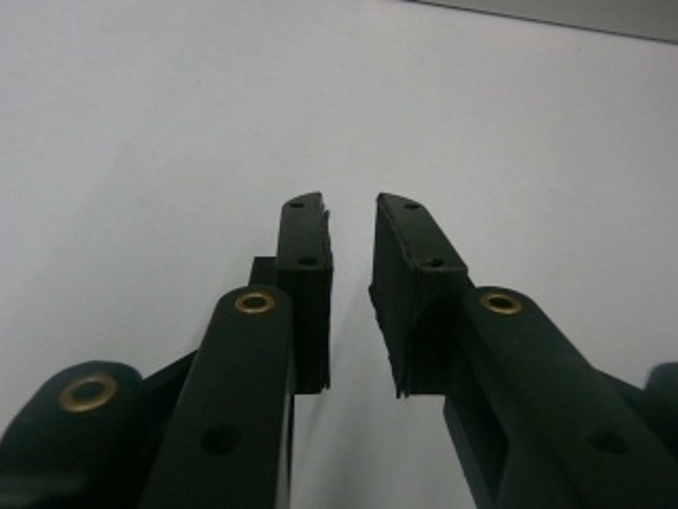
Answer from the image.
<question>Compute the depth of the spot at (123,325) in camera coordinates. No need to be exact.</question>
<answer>12 cm</answer>
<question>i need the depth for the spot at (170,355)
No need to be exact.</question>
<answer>12 cm</answer>
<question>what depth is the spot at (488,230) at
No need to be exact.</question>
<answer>16 cm</answer>
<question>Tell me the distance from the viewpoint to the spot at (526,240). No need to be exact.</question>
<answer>16 cm</answer>
